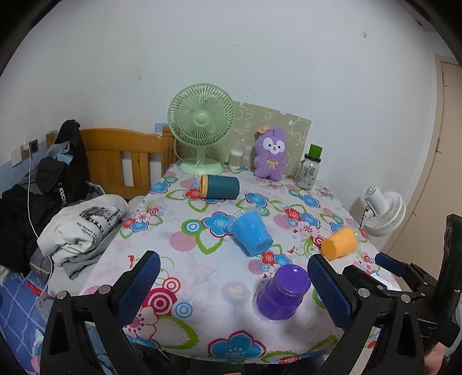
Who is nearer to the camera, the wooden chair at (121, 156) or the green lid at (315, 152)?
The green lid
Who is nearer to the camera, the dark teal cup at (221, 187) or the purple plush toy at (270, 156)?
The dark teal cup
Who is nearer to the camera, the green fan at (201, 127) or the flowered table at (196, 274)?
The flowered table
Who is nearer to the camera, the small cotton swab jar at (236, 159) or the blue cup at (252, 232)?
The blue cup
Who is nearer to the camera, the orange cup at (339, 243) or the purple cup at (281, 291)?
The purple cup
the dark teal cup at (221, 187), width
0.069m
